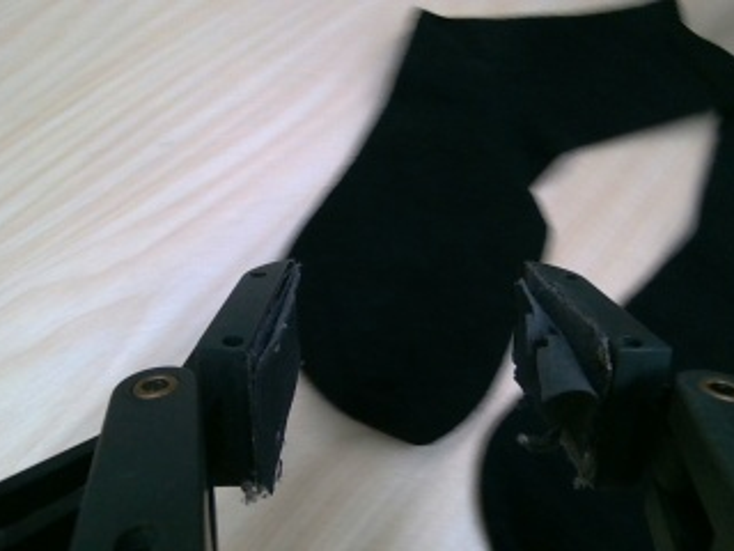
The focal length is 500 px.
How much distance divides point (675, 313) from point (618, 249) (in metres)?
0.03

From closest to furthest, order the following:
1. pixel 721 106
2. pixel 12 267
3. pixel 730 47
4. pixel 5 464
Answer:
pixel 5 464, pixel 12 267, pixel 721 106, pixel 730 47

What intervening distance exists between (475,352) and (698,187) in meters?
0.13

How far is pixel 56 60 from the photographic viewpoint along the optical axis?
0.651 ft

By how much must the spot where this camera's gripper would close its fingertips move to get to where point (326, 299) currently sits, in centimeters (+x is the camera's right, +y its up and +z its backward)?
(-2.3, -0.1, -5.8)

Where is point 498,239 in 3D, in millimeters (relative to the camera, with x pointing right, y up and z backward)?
(50, 13, -189)

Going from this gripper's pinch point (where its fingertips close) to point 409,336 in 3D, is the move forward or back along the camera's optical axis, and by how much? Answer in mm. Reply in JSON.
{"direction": "forward", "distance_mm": 56}

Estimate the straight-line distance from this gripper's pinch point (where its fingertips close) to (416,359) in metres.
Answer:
0.06

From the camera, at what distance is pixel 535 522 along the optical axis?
152 millimetres

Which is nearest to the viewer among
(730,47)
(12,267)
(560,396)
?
(560,396)

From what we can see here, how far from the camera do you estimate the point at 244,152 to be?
0.19m

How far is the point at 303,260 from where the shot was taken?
0.18 meters

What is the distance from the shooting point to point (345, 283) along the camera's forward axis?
0.17m

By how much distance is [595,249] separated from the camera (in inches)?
7.64

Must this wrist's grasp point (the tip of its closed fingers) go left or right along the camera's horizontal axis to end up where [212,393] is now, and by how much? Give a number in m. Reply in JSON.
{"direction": "left", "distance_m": 0.032}

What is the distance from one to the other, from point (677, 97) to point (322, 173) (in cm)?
17.5

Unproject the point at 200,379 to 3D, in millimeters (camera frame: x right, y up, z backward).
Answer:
(-24, -15, -73)

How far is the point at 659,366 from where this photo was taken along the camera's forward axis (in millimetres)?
70

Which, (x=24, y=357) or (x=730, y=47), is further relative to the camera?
(x=730, y=47)

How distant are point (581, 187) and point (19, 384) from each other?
214 millimetres

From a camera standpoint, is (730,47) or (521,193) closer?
(521,193)

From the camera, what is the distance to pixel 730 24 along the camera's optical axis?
0.26 metres

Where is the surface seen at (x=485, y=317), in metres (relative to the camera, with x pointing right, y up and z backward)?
(0.042, -0.015, -0.176)

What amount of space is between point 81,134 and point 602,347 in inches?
7.57

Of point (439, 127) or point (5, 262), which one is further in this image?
point (439, 127)

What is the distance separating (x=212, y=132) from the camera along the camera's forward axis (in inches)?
7.62

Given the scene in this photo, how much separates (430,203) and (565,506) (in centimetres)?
11.2
